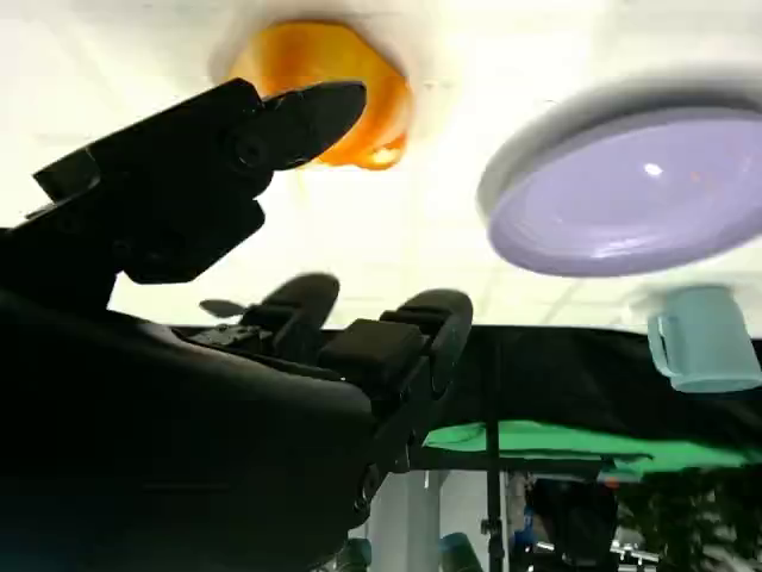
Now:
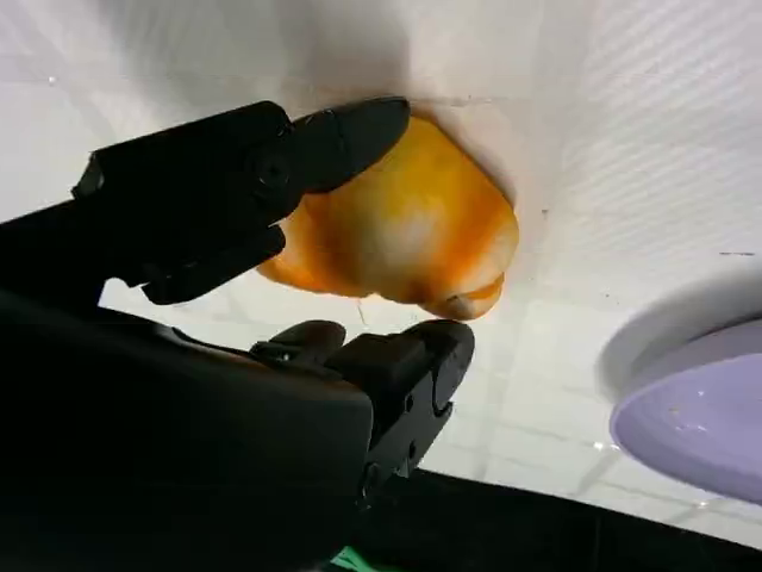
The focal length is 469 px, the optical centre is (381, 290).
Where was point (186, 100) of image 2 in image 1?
[157, 28]
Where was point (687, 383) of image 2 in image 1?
[533, 198]
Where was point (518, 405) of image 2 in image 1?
[427, 247]
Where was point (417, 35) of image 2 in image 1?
out of view
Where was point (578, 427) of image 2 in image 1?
[471, 255]
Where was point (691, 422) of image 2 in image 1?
[541, 228]
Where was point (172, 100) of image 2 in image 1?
[144, 29]
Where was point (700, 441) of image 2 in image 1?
[548, 242]
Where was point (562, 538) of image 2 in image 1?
[473, 369]
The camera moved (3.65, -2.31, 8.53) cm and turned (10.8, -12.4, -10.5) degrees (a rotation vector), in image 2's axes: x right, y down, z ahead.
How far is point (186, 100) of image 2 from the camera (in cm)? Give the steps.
Match in image 1: (157, 28)
Lens distortion: small
Corrected for the turn = (157, 28) rotated by (-10.8, 12.4, 10.5) degrees = (320, 124)
Disparity in x = 320 − 186 = 134 px
Pixels from centre = 320 − 381 = -61 px
Depth = (focal length × move right − pixels from centre × move ahead) / disparity = (469 × 3.65 − (-61) × 8.53) / 134 = (1711.85 − (-520.33)) / 134 = 2232.18 / 134 = 16.7 cm
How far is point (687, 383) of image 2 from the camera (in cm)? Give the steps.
Match in image 1: (533, 198)
Lens distortion: small
Corrected for the turn = (533, 198) rotated by (-10.8, 12.4, 10.5) degrees = (660, 324)
Disparity in y = 324 − 383 = -59 px
Pixels from centre = 324 − 290 = 34 px
Depth = (focal length × move down − pixels from centre × move ahead) / disparity = (469 × (-2.31) − 34 × 8.53) / (-59) = (-1083.39 − 290.02) / (-59) = -1373.41 / (-59) = 23.3 cm
